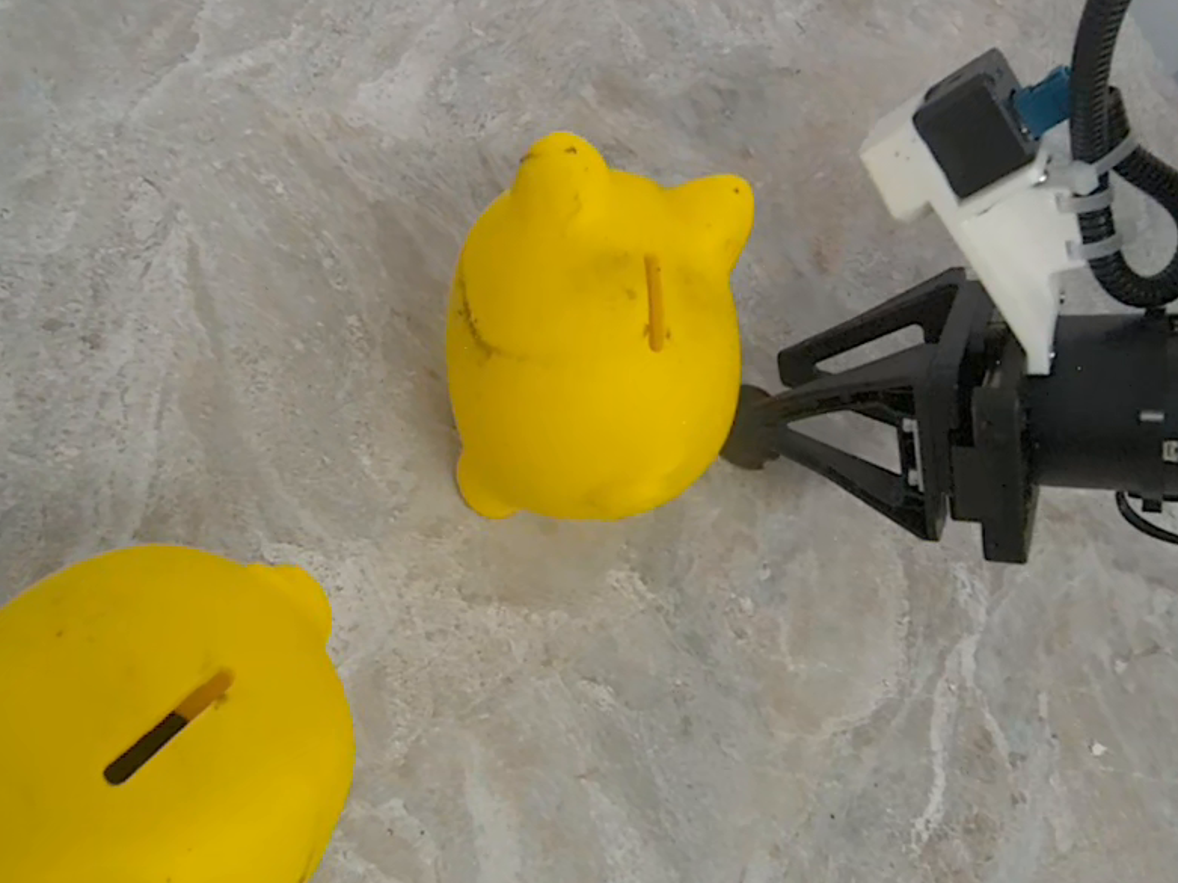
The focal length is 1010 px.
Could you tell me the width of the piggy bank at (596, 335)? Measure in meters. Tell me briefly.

The estimated width of the piggy bank at (596, 335) is 0.093 m.

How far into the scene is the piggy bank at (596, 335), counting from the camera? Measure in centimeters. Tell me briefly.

Relative to the camera, the piggy bank at (596, 335) sits at a depth of 30.1 cm.

